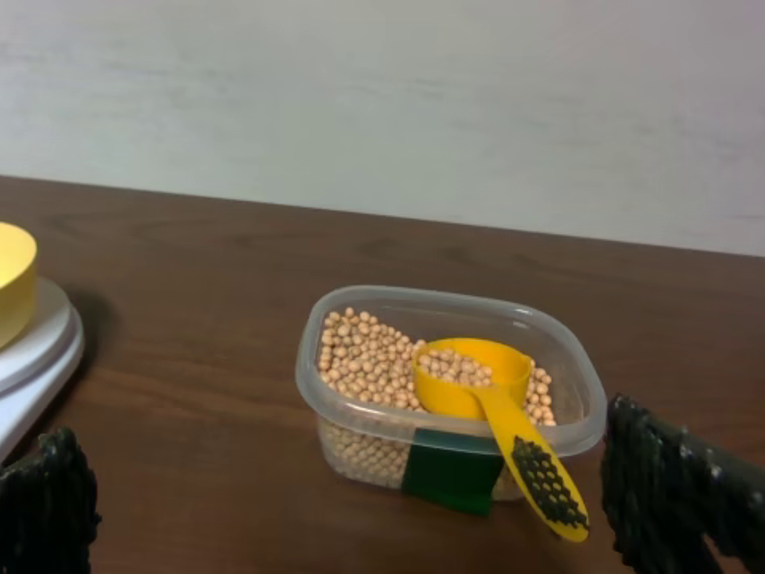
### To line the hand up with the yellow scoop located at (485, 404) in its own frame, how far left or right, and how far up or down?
right: 7.4cm, then down: 8.5cm

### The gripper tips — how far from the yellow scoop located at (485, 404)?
17.3cm

